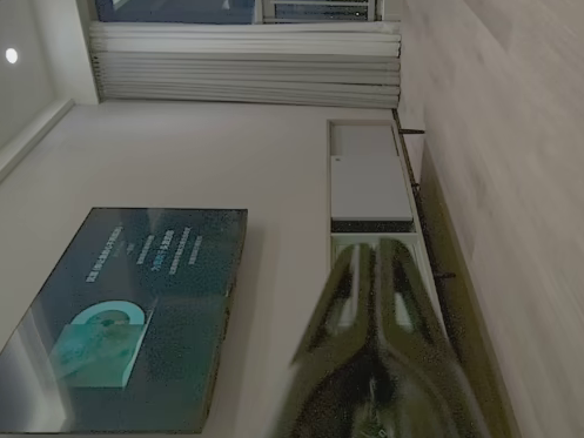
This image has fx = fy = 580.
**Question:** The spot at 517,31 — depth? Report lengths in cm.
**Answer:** 149.6 cm

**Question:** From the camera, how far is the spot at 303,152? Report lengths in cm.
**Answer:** 341.4 cm

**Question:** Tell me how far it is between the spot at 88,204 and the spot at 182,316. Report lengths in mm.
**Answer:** 1143 mm

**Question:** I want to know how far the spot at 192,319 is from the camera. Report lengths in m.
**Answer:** 2.201 m

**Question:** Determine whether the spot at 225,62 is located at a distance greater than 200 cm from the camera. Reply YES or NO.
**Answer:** YES

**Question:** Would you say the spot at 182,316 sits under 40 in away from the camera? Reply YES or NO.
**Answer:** NO

